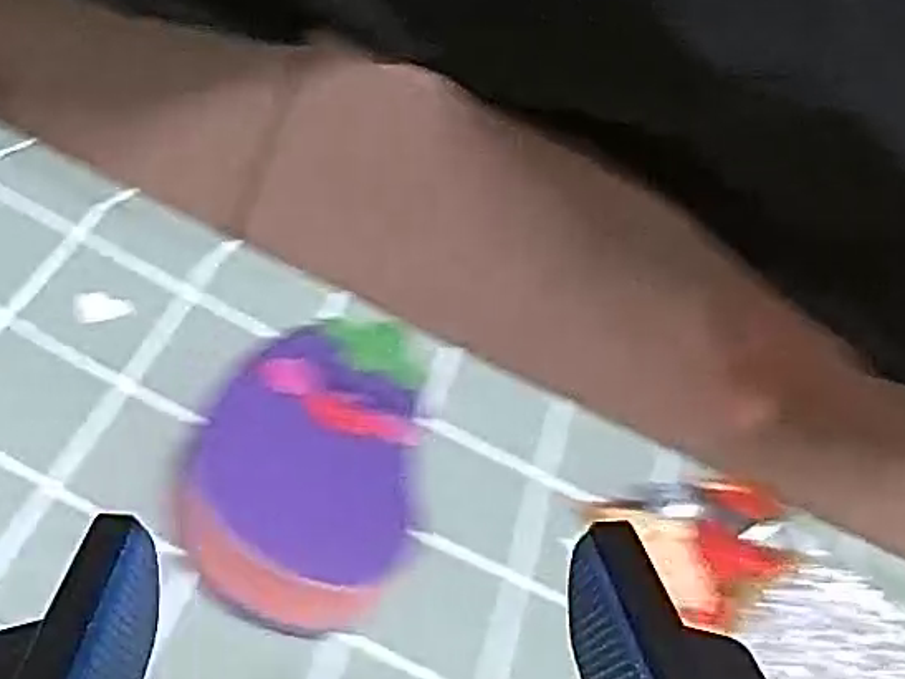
Prompt: Which way, right or left, would the red wrapper travel in the picture if someone kicked it straight at the purple eggplant toy?
Response: left

Prompt: To move the purple eggplant toy toward the middle of the image, do I slide it right or left?
Response: right

Prompt: To push the red wrapper off the farther of the photo's left and right edges, which side of it do I poke, right or left?
Response: right

